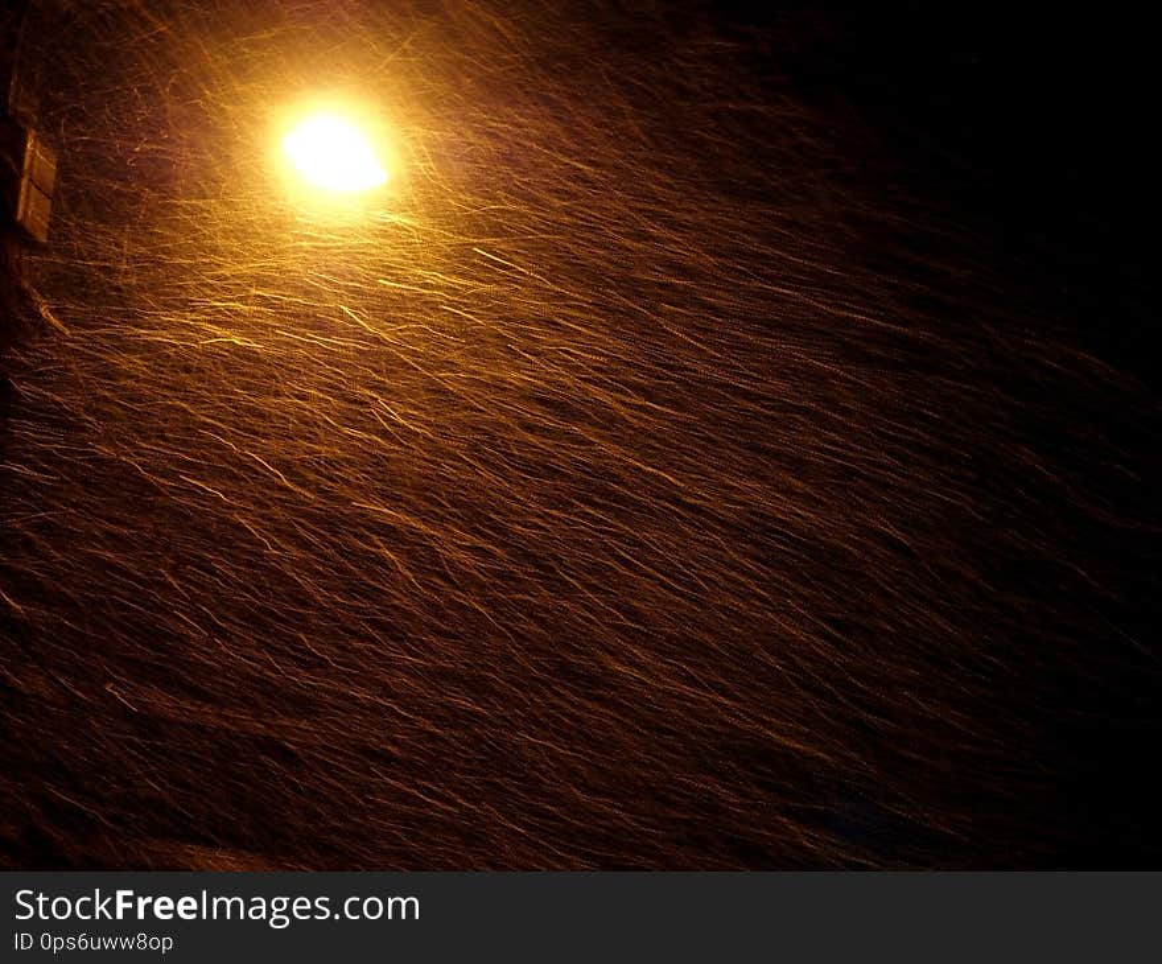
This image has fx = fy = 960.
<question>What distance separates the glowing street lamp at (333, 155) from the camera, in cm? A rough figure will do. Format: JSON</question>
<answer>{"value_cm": 402}</answer>
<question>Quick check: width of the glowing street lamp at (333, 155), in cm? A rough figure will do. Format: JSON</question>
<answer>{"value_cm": 32}</answer>
